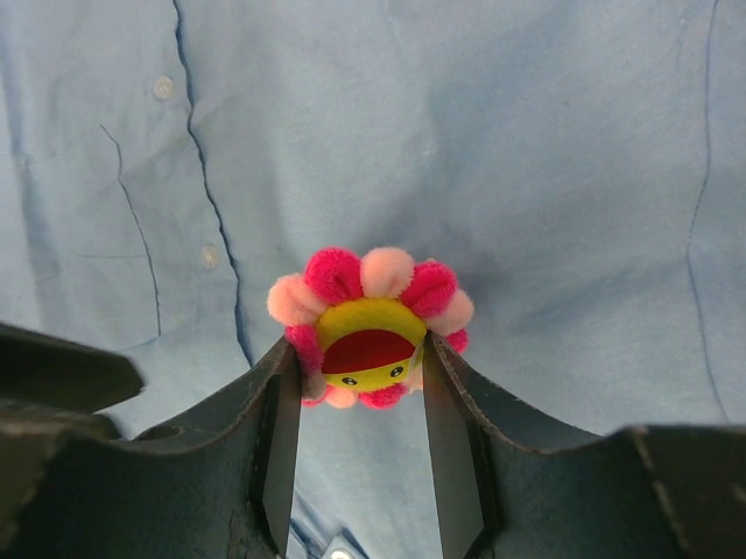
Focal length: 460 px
Prompt: Estimate depth: the brooch seen at x=371, y=332. No need to be exact. Reply in plain English.
Response: It's 5in away.

